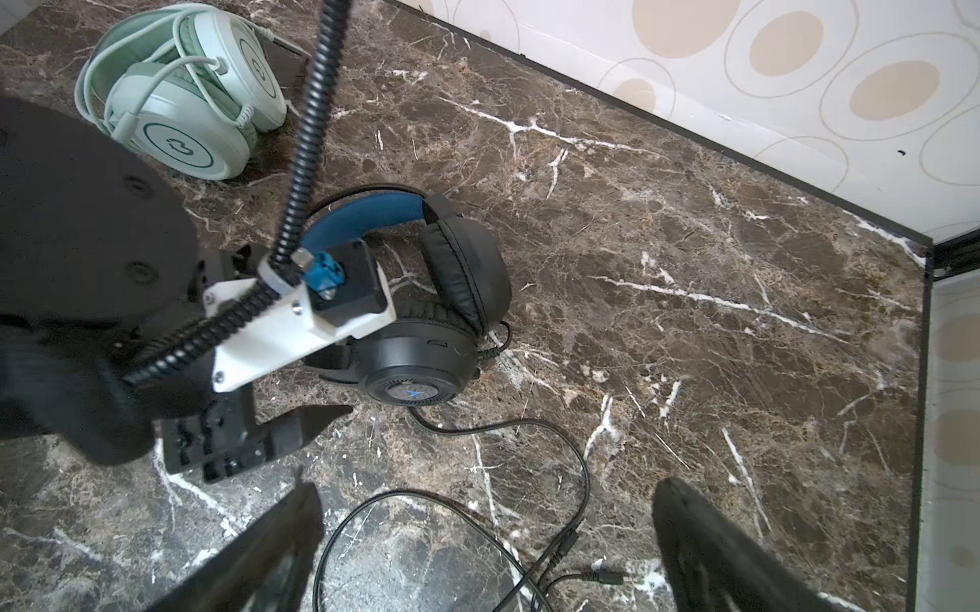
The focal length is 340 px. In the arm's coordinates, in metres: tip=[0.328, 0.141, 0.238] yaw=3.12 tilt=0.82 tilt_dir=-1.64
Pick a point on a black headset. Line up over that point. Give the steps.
Black headset: at (424, 339)
Where the gripper would land: (473, 454)
Error right in the image ≈ -0.037 m
Error up in the image ≈ 0.074 m
Image right, in the arm's axes = (cos(yaw), sin(yaw)) = (cos(3.12), sin(3.12)) = (-1.000, 0.022)
Image up, in the arm's axes = (-sin(yaw), cos(yaw)) = (-0.022, -1.000)
Move = error right · image right + error up · image up = -0.037 · (-1.000, 0.022) + 0.074 · (-0.022, -1.000) = (0.035, -0.075) m
New position = tip + move = (0.328, 0.141) + (0.035, -0.075) = (0.363, 0.066) m
Distance to move = √(0.035² + (-0.075)²) = 0.083 m
Lined up already (within 0.02 m)? 0.083 ≥ 0.02, so no
